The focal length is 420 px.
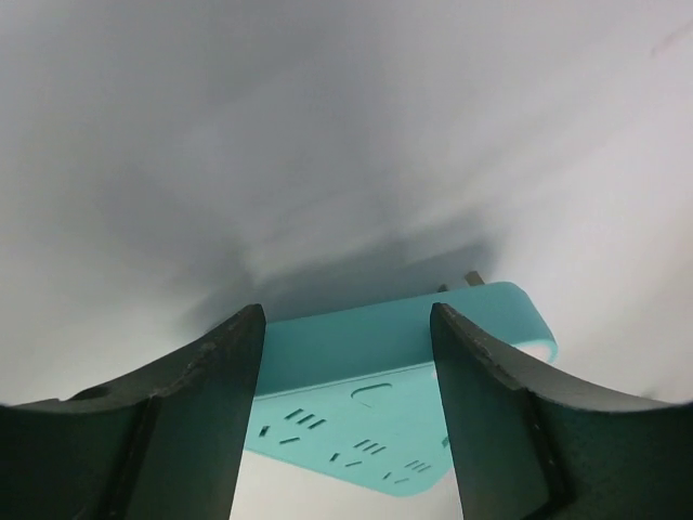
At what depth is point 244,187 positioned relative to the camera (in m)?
0.13

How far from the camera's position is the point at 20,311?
0.13 meters

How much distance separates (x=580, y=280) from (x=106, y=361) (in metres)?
0.23

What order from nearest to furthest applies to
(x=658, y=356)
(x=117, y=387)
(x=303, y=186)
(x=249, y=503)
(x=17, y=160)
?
(x=117, y=387) < (x=17, y=160) < (x=303, y=186) < (x=249, y=503) < (x=658, y=356)

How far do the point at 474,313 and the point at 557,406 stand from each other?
0.319ft

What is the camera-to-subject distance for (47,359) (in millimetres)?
139

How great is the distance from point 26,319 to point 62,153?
5.6 centimetres

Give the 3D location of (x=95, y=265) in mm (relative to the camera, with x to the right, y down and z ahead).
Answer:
(-77, 1, 128)

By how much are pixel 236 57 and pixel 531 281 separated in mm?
169

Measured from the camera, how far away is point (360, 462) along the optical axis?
0.641 feet

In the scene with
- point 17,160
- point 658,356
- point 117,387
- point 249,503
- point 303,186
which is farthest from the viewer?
point 658,356

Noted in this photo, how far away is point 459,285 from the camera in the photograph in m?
0.19

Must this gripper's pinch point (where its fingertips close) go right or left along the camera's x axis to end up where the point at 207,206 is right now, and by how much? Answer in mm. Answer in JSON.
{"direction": "left", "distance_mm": 42}

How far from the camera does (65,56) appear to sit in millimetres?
97

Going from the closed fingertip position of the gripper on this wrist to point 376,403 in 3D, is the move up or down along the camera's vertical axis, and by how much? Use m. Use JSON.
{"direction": "down", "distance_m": 0.034}

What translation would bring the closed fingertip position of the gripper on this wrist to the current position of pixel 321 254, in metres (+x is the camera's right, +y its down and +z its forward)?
(-0.009, -0.021, 0.006)

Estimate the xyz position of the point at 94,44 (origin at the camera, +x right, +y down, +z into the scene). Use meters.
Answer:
(-0.060, -0.051, 0.098)

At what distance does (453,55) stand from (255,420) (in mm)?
137

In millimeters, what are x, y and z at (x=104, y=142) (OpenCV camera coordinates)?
(-65, -32, 110)

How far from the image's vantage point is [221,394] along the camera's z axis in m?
0.10

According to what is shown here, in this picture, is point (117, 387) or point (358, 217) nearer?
point (117, 387)

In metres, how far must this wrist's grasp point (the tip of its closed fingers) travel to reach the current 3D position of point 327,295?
0.02

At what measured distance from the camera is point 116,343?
0.14 m

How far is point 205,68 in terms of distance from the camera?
10.9 cm

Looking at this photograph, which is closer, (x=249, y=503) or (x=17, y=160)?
(x=17, y=160)

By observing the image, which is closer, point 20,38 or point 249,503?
point 20,38

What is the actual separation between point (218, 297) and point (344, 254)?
0.05m
